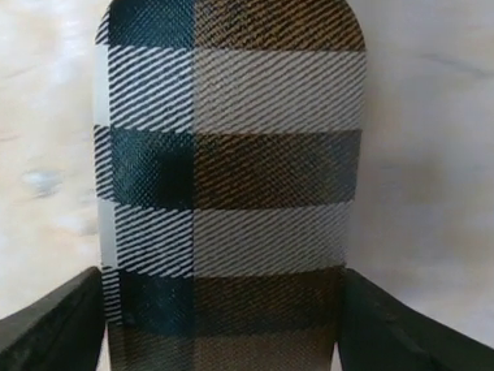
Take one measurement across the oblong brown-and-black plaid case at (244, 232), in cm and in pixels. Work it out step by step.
Real span ≈ 5.9 cm
Endpoints: (102, 227), (344, 236)
Span in the image = √((344 − 102)² + (236 − 227)²) = 242 px
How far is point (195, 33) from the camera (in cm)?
10.4
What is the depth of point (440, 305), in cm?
16.1
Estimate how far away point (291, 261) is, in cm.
12.1
